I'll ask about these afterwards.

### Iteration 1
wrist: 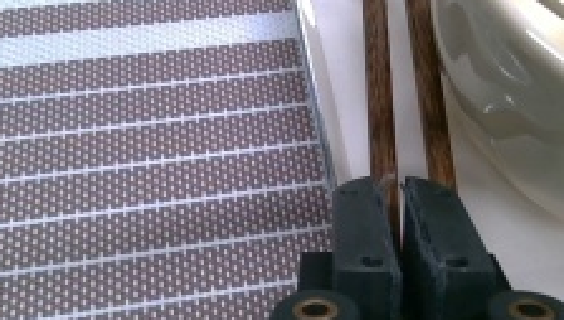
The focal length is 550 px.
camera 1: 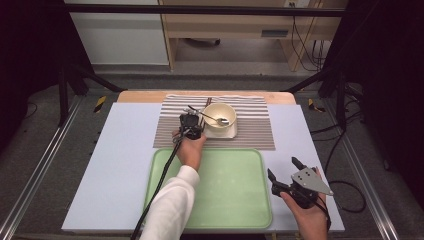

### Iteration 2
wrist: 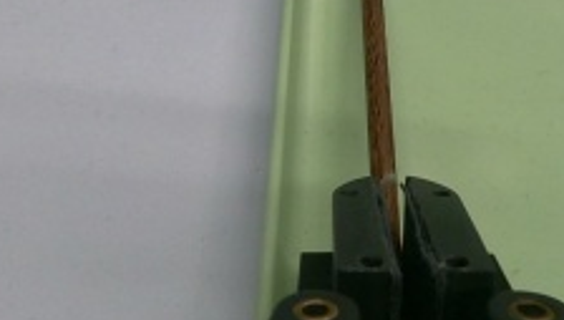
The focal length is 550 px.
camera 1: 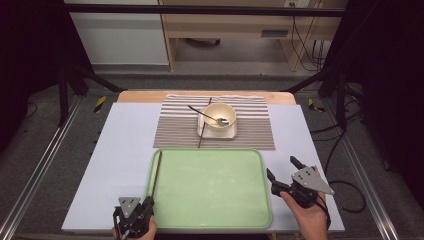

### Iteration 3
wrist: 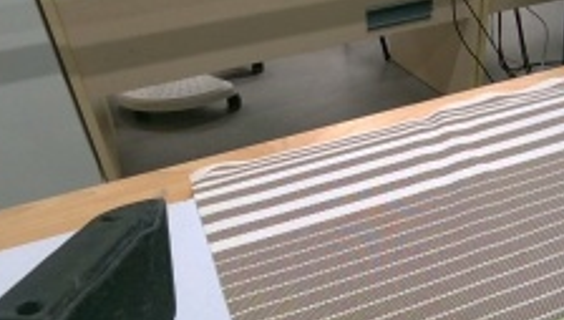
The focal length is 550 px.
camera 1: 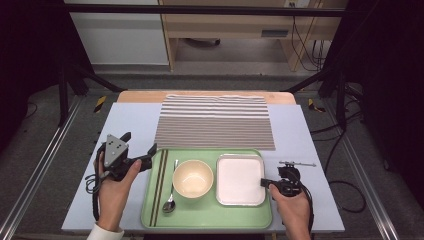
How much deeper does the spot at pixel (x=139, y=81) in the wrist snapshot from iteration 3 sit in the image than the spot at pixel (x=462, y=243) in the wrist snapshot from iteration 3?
Along the optical axis, the spot at pixel (x=139, y=81) in the wrist snapshot from iteration 3 is offset behind the spot at pixel (x=462, y=243) in the wrist snapshot from iteration 3 by 1095 millimeters.
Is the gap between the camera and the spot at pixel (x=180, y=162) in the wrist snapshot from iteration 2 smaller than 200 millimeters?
Yes.
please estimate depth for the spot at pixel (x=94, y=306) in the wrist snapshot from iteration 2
The spot at pixel (x=94, y=306) in the wrist snapshot from iteration 2 lies at roughly 113 millimeters from the camera.
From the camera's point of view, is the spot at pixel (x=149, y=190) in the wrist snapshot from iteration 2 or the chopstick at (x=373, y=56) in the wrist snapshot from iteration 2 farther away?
Of the chopstick at (x=373, y=56) in the wrist snapshot from iteration 2 and the spot at pixel (x=149, y=190) in the wrist snapshot from iteration 2, the one sitting further away is the chopstick at (x=373, y=56) in the wrist snapshot from iteration 2.
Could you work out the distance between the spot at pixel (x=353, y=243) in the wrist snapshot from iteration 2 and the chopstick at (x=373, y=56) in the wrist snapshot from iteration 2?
The spot at pixel (x=353, y=243) in the wrist snapshot from iteration 2 and the chopstick at (x=373, y=56) in the wrist snapshot from iteration 2 are 90 millimeters apart.
